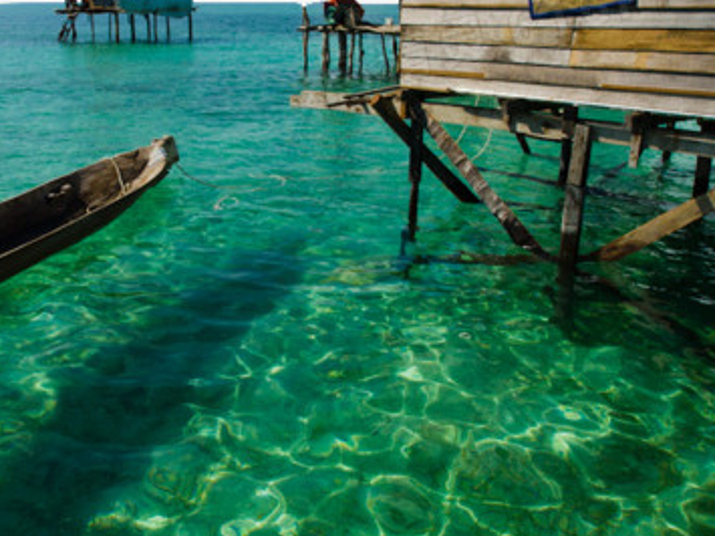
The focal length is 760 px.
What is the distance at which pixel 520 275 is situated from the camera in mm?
12665

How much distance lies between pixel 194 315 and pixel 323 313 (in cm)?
190

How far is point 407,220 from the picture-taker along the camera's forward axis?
1490cm

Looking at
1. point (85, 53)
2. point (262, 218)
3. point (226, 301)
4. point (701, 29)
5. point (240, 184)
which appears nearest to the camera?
point (701, 29)

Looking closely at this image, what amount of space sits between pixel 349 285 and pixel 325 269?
0.85 metres

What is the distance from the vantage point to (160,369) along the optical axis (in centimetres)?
941

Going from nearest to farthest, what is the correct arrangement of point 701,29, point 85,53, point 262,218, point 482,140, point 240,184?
point 701,29, point 262,218, point 240,184, point 482,140, point 85,53

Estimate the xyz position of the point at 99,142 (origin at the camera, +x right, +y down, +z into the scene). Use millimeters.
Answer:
(-8699, -4228, 24223)

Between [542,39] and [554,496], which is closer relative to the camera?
[554,496]

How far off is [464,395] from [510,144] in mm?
16870

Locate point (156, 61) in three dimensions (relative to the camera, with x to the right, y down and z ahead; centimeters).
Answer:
(-1492, -1524, 5335)

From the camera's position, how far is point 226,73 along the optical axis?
4643 cm

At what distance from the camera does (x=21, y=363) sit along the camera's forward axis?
30.7ft

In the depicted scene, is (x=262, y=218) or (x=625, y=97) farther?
(x=262, y=218)

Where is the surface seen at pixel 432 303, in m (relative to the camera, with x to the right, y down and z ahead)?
(1.02, 0.49, 11.55)

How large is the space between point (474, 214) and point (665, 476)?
883 cm

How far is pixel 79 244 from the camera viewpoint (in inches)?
550

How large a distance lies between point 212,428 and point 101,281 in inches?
195

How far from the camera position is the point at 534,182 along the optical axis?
19097mm

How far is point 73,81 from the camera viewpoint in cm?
4131

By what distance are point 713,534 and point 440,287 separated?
18.2 ft

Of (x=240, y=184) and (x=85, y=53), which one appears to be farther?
(x=85, y=53)

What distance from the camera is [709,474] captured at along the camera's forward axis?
8.07 metres
